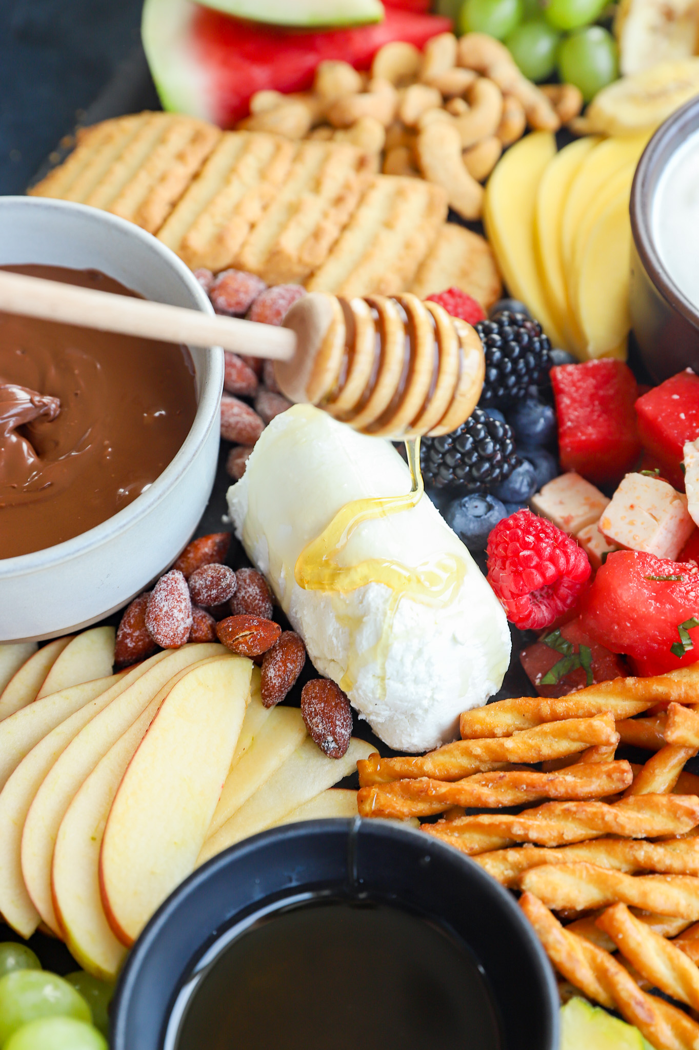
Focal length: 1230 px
the goat cheese log at (341, 576) distance from lens: 30.2 cm.
the red-skinned apple slice at (171, 794) depth: 29.2 cm.
real distance the red-skinned apple slice at (171, 794) to the spot at (419, 844): 6.6 cm.
the pretzel stick at (491, 790) distance from lens: 29.1 cm.
the watermelon cube at (596, 419) depth (from camera): 35.2 cm.
the yellow apple slice at (86, 851) distance from viewpoint: 28.4 cm.
